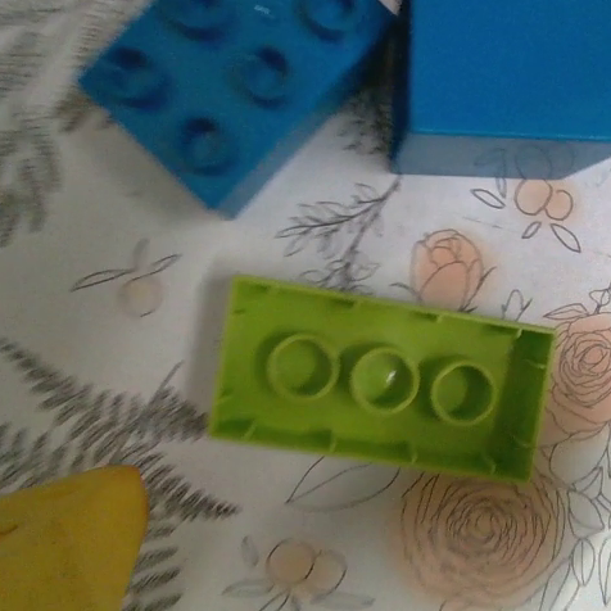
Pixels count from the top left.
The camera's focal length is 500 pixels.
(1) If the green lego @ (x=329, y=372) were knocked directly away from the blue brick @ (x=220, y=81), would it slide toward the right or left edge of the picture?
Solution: right
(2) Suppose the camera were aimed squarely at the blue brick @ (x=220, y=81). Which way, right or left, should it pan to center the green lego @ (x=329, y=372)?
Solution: right
